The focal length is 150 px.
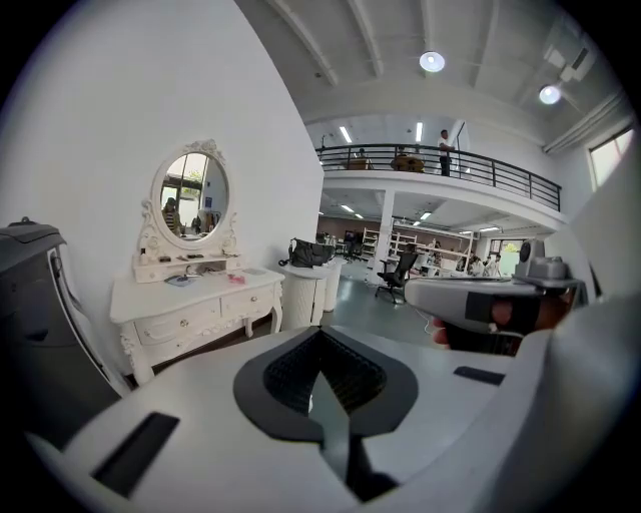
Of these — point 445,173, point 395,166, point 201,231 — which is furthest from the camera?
point 395,166

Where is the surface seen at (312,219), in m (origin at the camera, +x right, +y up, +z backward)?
(-0.079, 0.517, -2.159)

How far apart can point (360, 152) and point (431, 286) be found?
15.778 ft

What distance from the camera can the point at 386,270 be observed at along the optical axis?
2818 millimetres

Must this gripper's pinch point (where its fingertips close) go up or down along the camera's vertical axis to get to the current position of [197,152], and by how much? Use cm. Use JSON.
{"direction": "up", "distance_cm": 68.4}

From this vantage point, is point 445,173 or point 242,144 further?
point 445,173

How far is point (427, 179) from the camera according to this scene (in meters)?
2.82

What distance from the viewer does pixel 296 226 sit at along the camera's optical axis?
182.0 centimetres

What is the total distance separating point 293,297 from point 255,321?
58.7cm

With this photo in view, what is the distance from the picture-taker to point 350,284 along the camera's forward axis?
3456 millimetres

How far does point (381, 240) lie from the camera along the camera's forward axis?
3418 mm

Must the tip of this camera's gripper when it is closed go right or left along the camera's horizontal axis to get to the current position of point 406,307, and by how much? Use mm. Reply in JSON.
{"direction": "right", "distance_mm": 1622}

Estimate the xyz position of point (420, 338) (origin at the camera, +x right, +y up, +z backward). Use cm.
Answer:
(130.5, -106.4, -158.2)

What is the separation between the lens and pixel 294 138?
1423 millimetres

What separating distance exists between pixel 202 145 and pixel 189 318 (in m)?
0.97

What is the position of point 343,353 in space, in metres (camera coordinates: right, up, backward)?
(0.015, -0.059, -0.081)

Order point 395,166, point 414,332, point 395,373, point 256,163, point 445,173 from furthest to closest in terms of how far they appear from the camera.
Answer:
point 395,166 → point 445,173 → point 414,332 → point 256,163 → point 395,373

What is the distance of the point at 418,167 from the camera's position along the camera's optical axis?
3250mm

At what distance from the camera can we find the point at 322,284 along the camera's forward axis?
4.394ft

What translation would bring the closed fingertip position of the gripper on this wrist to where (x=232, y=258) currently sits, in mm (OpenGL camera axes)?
(-602, 35, -859)

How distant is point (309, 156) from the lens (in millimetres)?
1761

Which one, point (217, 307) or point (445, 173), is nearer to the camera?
point (217, 307)

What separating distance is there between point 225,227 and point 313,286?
840 millimetres

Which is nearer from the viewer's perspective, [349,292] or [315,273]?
[315,273]

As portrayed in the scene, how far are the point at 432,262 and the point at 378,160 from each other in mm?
3122

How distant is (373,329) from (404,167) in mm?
4027

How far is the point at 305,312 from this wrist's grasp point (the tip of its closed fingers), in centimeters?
130.0
